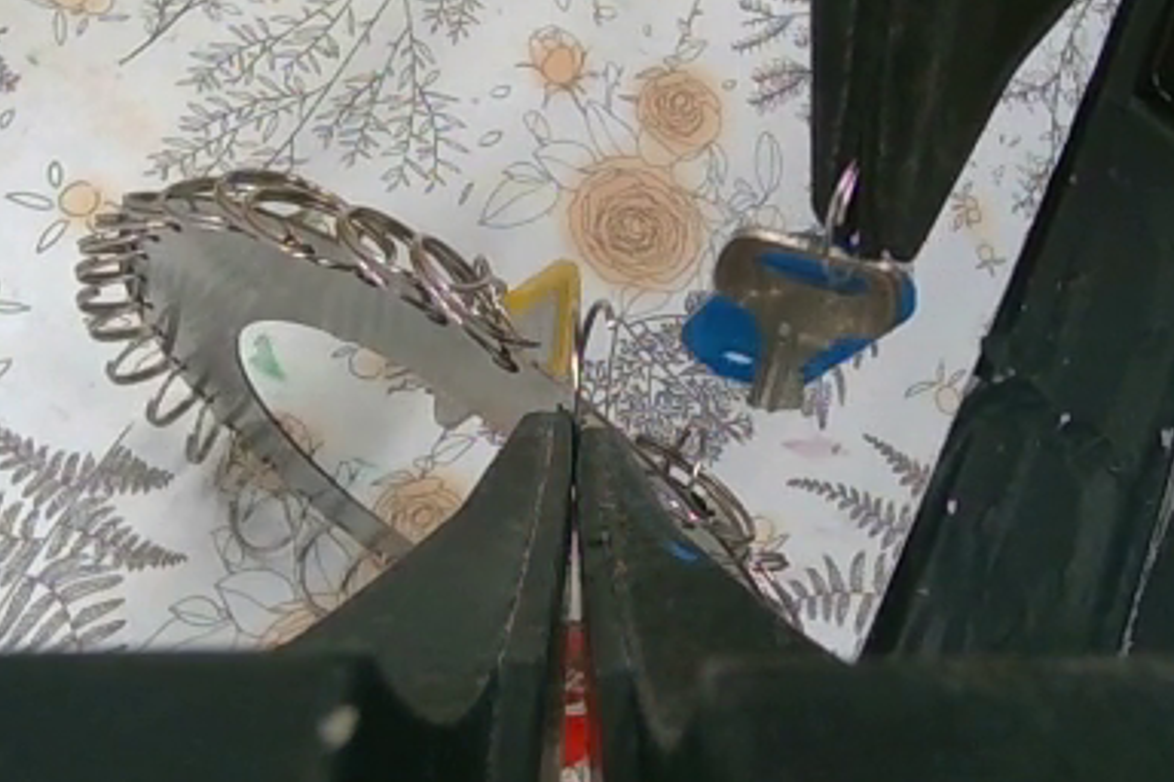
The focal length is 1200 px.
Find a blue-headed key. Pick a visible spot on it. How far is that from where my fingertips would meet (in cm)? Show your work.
Where the fingertips would meet: pixel (573, 446), depth ≈ 14.9 cm
Blue-headed key: pixel (796, 306), depth ≈ 15.6 cm
Ahead = object depth − fingertip depth = 15.6 − 14.9 = 0.7 cm
Right of the fingertips ≈ 2.9 cm
Down from the fingertips ≈ -1.7 cm
Straight-line distance = √(ahead² + right² + down²) = √(0.7² + 2.9² + (-1.7)²) = 3.4 cm
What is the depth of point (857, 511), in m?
0.326
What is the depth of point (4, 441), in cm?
27.3
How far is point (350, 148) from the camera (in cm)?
32.3
